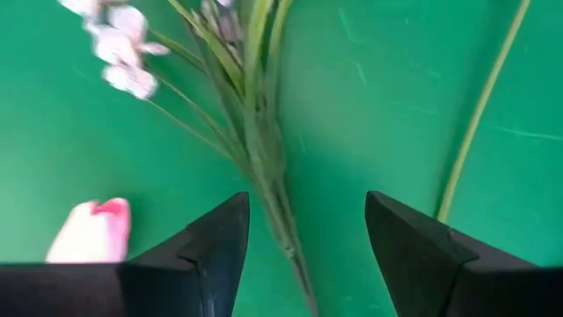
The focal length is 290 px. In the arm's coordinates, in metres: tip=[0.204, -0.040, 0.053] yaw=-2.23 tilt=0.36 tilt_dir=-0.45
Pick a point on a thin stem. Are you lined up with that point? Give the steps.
Thin stem: pixel (519, 18)
Going straight down, the gripper lands at: (305, 187)
Gap right in the image ~ 0.117 m
Gap up in the image ~ 0.096 m
Image right, in the arm's axes = (cos(yaw), sin(yaw)) = (cos(-2.23), sin(-2.23)) = (-0.612, -0.790)
Image up, in the arm's axes = (-sin(yaw), cos(yaw)) = (0.790, -0.612)
Move = gap right * image right + gap up * image up = 0.117 * (-0.612, -0.790) + 0.096 * (0.790, -0.612) = (0.004, -0.151) m
Target = tip + move = (0.204, -0.040) + (0.004, -0.151) = (0.208, -0.191) m
Length of the move = sqrt(0.004**2 + (-0.151)**2) = 0.151 m
Lined up (within 0.02 m)? 0.151 >= 0.02, so no
